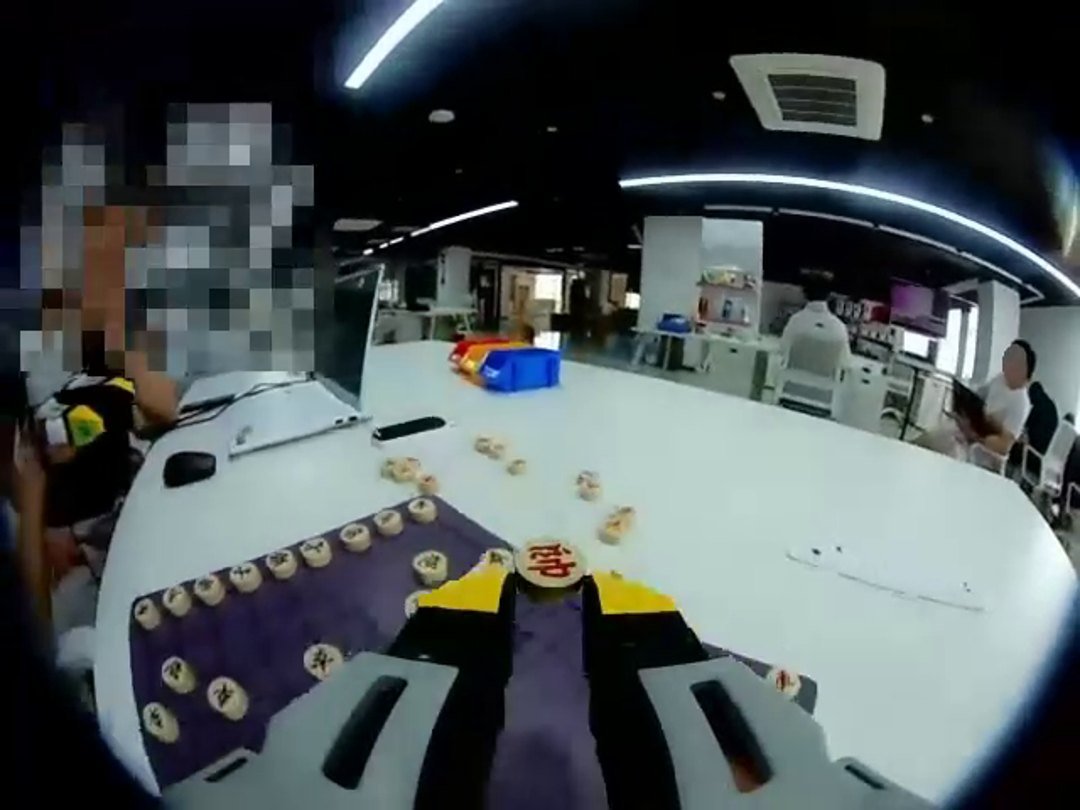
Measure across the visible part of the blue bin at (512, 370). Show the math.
Physical span ~ 17.8 cm
Opposite edges: (481, 370), (559, 370)
Apparent span = 559 - 481 = 78 px
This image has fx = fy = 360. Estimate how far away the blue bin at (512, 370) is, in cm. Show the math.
Distance = focal length * physical span / apparent span = 360 * 17.8 / 78 = 82.2 cm
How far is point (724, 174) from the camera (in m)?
2.84
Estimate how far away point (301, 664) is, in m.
0.14
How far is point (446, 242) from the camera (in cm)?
507.8
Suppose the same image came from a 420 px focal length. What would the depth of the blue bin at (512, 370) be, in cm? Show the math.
Distance = focal length * physical span / apparent span = 420 * 17.8 / 78 = 95.8 cm
